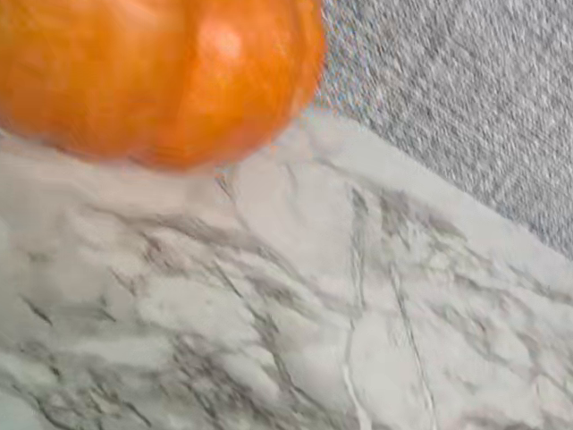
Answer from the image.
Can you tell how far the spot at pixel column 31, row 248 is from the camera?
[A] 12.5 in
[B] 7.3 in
[A] 12.5 in
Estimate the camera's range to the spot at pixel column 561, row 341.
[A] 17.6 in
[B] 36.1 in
[A] 17.6 in
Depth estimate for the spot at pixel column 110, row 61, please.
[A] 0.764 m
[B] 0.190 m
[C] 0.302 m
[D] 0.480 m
[C] 0.302 m
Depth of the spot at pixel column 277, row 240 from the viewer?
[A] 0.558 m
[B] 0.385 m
[B] 0.385 m
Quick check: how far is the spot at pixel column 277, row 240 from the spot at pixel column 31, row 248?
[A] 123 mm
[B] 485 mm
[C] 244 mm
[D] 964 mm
[A] 123 mm
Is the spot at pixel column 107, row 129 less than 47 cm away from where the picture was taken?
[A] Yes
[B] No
[A] Yes
